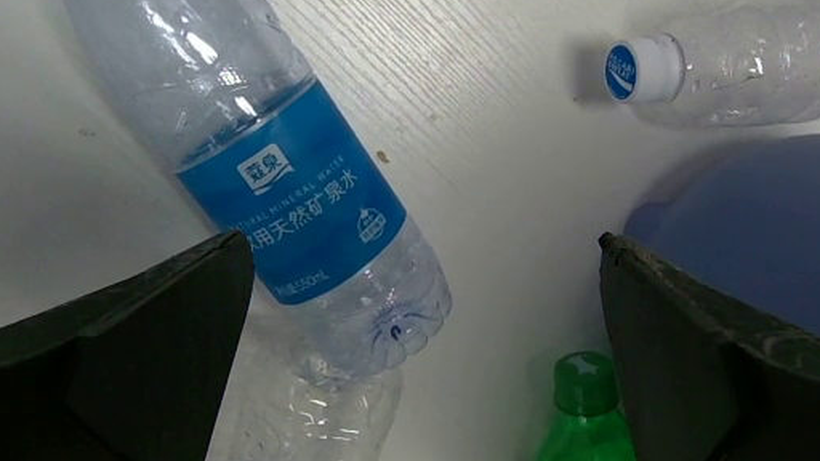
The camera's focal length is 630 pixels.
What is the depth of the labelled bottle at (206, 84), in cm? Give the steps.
Actual size: about 6.4 cm
Endpoints: (136, 134), (283, 31)
Size in pixels = sqrt((283 - 136)^2 + (134 - 31)^2) = 179 px
Distance from the camera = focal length * actual size / size in pixels = 630 * 6.4 / 179 = 22.5 cm
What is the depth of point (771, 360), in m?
0.075
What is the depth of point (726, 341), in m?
0.083
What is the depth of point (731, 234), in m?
0.266
